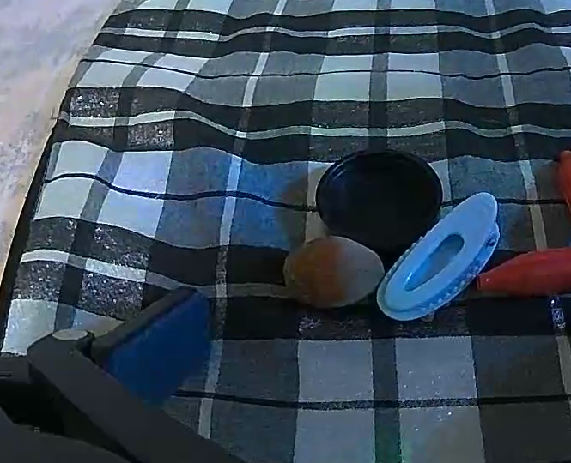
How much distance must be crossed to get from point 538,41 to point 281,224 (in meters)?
0.125

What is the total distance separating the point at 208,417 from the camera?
0.480 ft

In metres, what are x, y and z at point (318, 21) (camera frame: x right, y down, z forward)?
(0.012, -0.084, 0.247)

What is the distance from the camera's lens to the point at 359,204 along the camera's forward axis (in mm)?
170

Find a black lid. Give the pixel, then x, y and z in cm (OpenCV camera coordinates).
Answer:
(379, 196), at (2.5, -0.9, 17.1)

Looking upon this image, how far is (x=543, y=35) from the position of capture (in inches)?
8.73

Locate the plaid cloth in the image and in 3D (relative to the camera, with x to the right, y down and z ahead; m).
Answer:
(469, 48), at (0.068, -0.068, 0.225)

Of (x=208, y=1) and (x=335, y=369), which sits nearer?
(x=335, y=369)

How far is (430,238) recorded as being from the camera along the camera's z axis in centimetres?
15.6

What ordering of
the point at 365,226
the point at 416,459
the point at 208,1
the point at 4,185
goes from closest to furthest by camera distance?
the point at 416,459, the point at 365,226, the point at 4,185, the point at 208,1

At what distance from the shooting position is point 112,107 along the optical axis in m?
0.216

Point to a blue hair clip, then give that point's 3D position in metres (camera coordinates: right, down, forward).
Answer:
(438,258), at (0.037, 0.007, 0.155)

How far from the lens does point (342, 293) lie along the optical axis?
154 mm

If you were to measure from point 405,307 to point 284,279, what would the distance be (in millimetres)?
33

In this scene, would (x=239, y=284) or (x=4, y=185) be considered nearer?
(x=239, y=284)

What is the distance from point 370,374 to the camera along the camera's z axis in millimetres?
146

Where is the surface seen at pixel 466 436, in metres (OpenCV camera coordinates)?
(0.037, 0.046, 0.131)

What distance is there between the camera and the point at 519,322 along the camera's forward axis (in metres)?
0.147

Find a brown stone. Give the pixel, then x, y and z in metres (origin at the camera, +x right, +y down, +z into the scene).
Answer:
(332, 273), at (0.011, 0.010, 0.155)

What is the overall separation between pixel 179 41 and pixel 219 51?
20 millimetres
